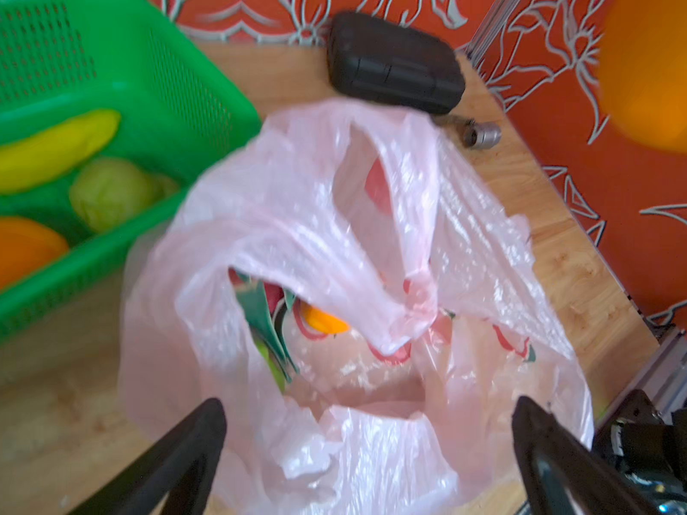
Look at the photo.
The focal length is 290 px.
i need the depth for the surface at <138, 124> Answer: around 0.372 m
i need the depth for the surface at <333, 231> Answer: around 0.143 m
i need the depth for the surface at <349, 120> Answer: around 0.153 m
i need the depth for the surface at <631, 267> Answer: around 0.556 m
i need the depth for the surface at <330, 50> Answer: around 0.474 m
